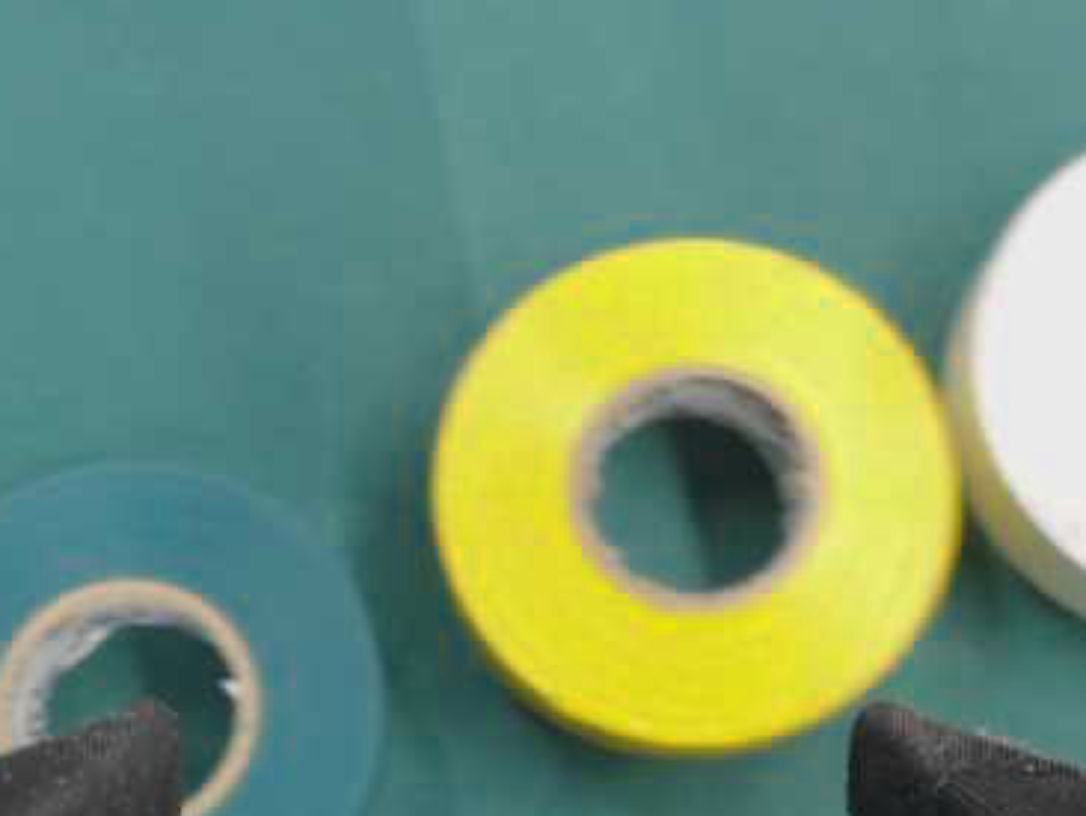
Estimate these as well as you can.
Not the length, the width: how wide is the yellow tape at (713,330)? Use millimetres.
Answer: ~74 millimetres
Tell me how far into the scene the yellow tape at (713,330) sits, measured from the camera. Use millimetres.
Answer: ~271 millimetres
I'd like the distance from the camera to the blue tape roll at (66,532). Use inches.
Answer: ~10.5 inches
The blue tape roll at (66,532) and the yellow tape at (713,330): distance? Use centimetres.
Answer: ~9.7 centimetres
